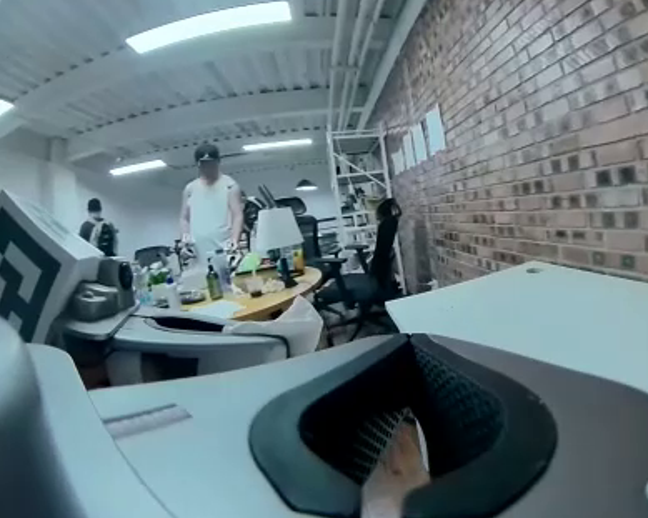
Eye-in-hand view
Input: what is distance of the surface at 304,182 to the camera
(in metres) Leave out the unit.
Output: 4.07
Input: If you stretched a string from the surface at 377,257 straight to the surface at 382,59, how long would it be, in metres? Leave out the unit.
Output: 2.17
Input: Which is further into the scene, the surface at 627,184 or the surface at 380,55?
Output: surface at 380,55
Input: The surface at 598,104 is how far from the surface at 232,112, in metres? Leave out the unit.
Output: 4.07
